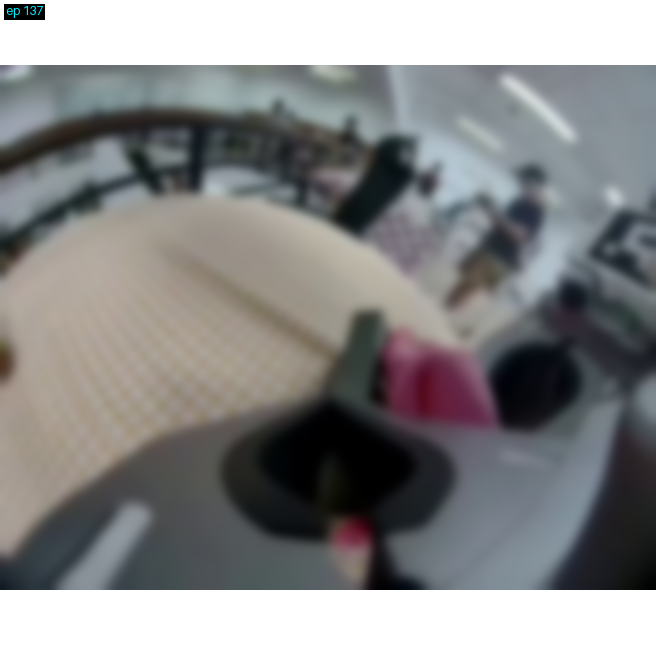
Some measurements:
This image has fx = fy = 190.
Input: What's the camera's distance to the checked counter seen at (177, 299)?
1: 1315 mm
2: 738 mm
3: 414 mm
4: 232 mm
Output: 4
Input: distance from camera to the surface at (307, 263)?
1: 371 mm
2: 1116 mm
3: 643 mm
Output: 1
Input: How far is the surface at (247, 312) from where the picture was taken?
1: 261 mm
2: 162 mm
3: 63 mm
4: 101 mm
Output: 1
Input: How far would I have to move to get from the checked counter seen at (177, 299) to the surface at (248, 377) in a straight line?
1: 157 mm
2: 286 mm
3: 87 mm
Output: 1
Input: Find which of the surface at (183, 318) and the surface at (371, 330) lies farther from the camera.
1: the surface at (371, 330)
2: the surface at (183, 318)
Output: 2
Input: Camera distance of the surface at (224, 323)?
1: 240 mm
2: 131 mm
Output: 1
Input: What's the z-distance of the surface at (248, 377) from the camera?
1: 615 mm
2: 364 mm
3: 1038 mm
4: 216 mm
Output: 4
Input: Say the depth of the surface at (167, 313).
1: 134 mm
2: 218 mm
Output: 2
